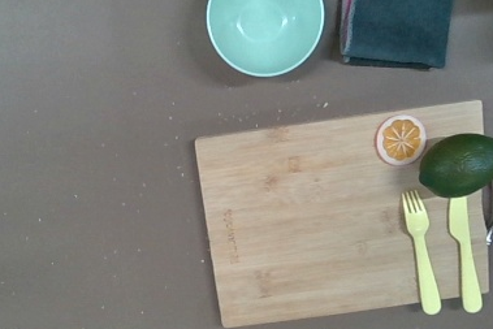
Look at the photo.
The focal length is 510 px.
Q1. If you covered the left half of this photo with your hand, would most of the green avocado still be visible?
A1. Yes

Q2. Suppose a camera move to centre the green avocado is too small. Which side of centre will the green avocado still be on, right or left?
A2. Right

